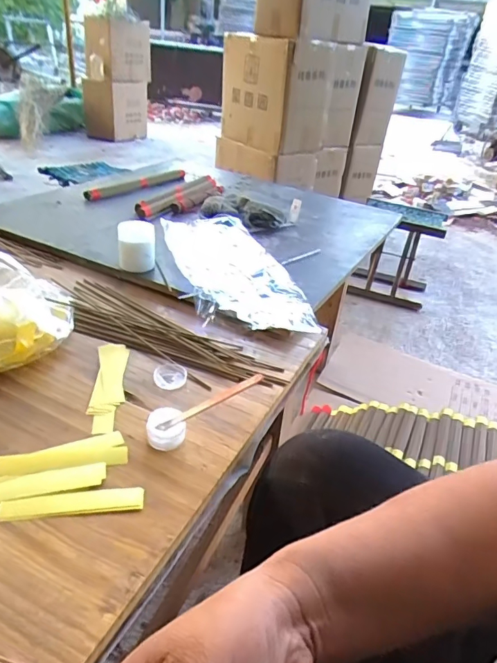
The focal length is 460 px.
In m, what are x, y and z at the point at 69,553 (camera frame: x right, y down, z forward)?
(-0.135, 0.167, 0.345)

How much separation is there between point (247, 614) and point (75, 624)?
16.7 centimetres

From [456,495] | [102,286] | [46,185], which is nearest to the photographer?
[456,495]

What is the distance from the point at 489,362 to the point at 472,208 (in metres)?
1.569

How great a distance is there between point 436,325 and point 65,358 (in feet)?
4.323

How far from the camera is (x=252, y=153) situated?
188.5 centimetres

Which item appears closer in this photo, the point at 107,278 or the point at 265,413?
the point at 265,413

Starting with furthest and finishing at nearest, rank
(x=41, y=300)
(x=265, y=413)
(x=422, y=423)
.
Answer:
(x=422, y=423), (x=41, y=300), (x=265, y=413)

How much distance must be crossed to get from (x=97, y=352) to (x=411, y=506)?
413mm

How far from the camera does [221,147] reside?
6.646 feet

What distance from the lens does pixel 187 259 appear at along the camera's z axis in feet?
2.347

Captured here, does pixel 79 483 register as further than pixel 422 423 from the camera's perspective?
No

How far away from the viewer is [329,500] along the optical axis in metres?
0.386

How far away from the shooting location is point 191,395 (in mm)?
512

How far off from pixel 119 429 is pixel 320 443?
0.198 metres

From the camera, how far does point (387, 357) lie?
134.1 centimetres

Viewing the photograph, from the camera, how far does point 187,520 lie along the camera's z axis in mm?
382

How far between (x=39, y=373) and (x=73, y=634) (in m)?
0.293

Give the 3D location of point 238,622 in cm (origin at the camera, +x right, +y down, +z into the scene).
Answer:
(-0.4, 12.7, 20.0)

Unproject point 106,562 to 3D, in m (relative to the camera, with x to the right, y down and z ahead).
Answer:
(-0.106, 0.173, 0.343)

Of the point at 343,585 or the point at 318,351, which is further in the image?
the point at 318,351

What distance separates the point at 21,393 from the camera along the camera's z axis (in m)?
0.487

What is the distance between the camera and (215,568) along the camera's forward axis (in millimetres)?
793
